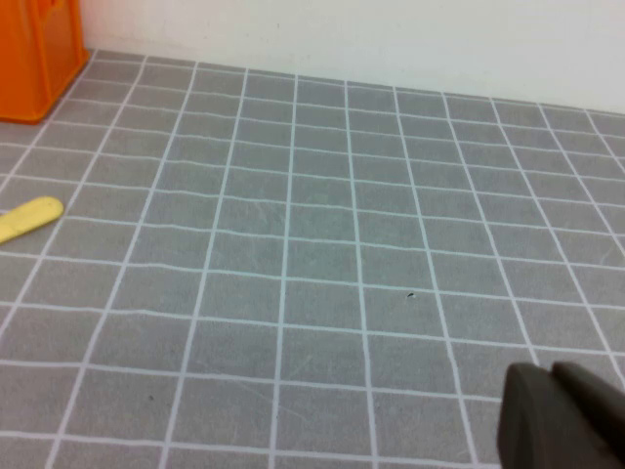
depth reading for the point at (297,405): 32.5 centimetres
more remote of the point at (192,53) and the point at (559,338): the point at (192,53)
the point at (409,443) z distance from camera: 31.7 centimetres
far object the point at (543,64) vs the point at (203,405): the point at (543,64)
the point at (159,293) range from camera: 37.4 centimetres
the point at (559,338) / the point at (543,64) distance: 36.8 centimetres
